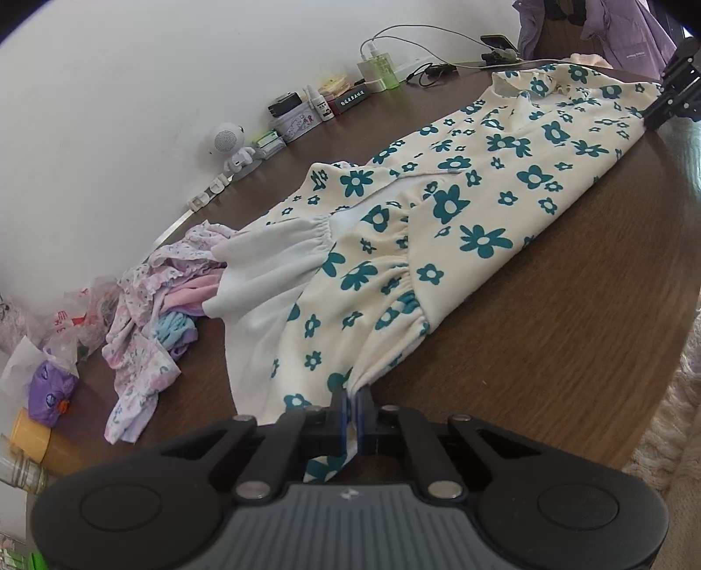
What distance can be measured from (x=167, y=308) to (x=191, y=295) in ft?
0.100

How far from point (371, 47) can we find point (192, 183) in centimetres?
51.0

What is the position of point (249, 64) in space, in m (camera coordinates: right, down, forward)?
(-0.230, -0.574, 0.550)

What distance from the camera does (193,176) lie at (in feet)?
2.062

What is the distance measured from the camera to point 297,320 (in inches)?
8.02

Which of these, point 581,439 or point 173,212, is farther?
point 173,212

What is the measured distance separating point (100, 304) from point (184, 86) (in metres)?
0.492

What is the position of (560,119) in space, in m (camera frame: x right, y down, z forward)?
(0.203, -0.192, 0.223)

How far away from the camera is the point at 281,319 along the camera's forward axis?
223 mm

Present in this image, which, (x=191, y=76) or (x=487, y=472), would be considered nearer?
(x=487, y=472)

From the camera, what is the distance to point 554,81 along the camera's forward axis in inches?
11.28

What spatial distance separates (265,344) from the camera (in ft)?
0.708

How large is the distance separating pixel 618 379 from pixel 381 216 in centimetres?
19.1

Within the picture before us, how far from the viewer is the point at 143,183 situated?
571 millimetres

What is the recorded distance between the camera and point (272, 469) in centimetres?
6.7

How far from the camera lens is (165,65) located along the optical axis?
45.6 centimetres

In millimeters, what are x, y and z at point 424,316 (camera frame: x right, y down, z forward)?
(38, 0, 167)

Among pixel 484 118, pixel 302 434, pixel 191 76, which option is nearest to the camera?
pixel 302 434

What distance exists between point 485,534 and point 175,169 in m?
0.783

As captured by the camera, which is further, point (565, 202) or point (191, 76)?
point (191, 76)

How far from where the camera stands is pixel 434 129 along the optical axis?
0.338 metres

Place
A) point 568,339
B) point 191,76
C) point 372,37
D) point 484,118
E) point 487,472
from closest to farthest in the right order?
point 487,472, point 568,339, point 484,118, point 191,76, point 372,37

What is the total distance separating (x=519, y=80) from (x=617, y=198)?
25.7 cm
